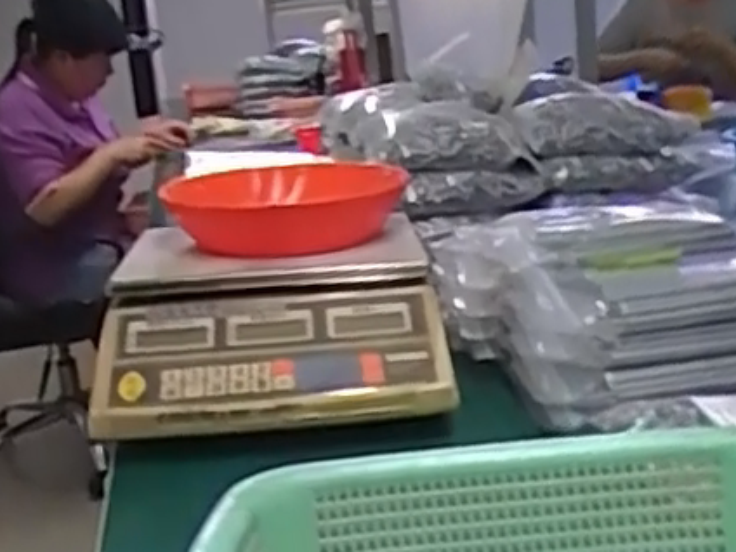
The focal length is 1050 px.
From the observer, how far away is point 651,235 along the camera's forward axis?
2.601ft

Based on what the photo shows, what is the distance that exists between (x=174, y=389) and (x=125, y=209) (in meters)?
1.561

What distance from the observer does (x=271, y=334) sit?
775 millimetres

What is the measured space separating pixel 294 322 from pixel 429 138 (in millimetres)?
369

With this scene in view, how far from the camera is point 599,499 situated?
53.3 cm

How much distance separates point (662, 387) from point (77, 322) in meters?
1.772

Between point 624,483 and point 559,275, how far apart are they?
0.264 m

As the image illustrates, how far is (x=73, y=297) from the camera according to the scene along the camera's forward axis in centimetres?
228.1

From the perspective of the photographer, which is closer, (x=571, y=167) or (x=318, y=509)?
(x=318, y=509)

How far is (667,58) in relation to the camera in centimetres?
243.2

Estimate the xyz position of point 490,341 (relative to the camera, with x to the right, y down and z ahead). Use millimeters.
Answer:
(98, 52, 840)

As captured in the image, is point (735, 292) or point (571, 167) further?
point (571, 167)

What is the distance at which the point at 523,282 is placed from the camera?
76.7 centimetres

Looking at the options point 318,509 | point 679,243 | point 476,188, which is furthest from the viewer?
point 476,188

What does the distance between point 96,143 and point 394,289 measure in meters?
1.441

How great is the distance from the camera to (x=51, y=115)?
80.21 inches

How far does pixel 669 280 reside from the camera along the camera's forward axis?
2.456 feet

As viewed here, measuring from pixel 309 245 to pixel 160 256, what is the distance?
0.492ft

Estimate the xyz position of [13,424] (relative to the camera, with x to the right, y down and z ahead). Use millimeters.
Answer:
(-865, 362, 2564)

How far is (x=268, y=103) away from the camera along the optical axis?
2684 mm

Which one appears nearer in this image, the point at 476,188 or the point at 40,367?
the point at 476,188

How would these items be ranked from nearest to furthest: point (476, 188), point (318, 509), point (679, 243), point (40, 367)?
point (318, 509) → point (679, 243) → point (476, 188) → point (40, 367)

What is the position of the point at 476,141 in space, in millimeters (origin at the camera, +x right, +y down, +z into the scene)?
(113, -140, 1085)
